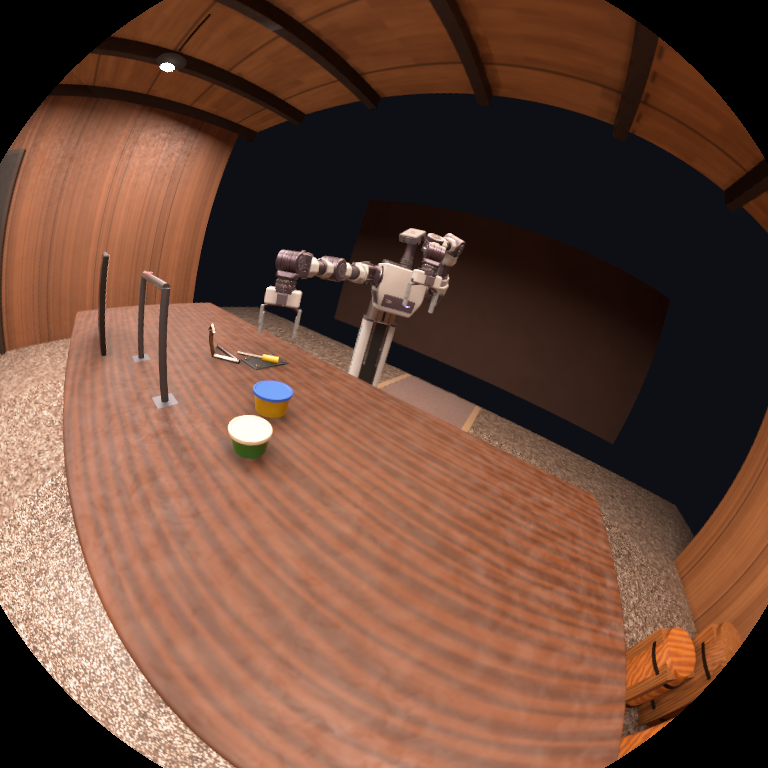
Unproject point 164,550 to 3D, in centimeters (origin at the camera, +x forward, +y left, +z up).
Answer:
(22.8, 30.4, -23.1)

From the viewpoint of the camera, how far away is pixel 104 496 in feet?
0.760

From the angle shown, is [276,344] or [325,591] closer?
[325,591]

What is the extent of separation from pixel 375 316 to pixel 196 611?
61.29 inches

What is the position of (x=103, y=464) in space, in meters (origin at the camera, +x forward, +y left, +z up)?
(0.276, 0.512, -0.147)

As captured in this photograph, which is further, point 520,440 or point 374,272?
point 520,440

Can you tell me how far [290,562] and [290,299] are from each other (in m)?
0.694

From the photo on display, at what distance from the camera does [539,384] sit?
4.636 meters

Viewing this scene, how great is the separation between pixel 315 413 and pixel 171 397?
0.404 meters

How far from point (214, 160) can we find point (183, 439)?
4.224 metres

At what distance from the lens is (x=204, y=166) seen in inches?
86.78

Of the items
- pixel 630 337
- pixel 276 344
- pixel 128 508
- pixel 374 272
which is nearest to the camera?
pixel 128 508

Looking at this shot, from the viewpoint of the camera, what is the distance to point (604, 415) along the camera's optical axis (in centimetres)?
402.4

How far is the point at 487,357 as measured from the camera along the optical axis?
506.4cm

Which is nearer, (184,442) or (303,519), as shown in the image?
(303,519)

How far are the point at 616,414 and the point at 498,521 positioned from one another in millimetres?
5551

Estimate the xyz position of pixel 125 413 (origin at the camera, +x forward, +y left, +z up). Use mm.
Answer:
(409, 599, -68)

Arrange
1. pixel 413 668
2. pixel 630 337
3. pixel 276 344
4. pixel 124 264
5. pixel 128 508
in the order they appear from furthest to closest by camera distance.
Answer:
pixel 630 337 > pixel 124 264 > pixel 276 344 > pixel 128 508 > pixel 413 668

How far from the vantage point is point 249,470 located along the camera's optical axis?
443 millimetres

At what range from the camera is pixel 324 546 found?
1.155 ft

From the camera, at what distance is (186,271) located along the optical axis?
2877mm

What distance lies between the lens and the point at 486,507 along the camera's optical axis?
21.07 inches

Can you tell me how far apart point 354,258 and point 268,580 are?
6738 millimetres
